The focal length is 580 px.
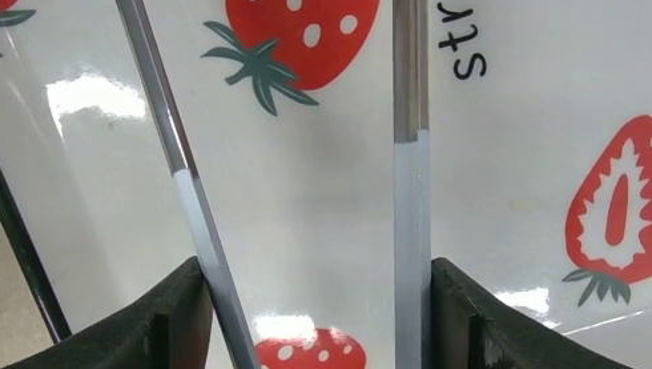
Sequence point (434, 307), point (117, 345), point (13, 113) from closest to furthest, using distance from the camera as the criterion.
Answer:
point (117, 345) < point (434, 307) < point (13, 113)

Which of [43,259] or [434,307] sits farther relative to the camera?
[43,259]

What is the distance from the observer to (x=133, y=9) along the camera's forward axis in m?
0.187

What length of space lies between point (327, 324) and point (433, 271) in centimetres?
8.4

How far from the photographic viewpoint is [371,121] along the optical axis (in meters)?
0.197

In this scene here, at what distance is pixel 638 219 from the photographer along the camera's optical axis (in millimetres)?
205

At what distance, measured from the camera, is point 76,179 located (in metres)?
0.198

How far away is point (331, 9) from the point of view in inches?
7.49

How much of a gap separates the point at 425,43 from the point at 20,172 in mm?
141

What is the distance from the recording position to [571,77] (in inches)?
7.71

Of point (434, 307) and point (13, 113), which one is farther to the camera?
point (13, 113)

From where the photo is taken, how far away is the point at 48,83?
0.629 ft

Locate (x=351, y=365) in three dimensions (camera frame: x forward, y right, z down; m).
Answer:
(0.214, 0.010, 0.068)

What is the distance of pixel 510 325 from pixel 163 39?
0.146m

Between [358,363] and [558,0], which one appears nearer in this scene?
[558,0]

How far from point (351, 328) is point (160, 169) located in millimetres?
89

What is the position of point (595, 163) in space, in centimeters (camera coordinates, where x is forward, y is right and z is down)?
(20.1, 9.5, -0.7)

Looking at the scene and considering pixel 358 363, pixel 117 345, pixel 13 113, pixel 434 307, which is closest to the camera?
pixel 117 345

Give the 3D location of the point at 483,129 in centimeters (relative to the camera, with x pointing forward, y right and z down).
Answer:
(19.9, 5.4, -1.9)

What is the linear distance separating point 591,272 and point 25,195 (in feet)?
0.659

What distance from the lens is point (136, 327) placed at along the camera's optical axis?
95mm

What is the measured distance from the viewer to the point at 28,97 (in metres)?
0.192

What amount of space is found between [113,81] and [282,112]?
57 millimetres
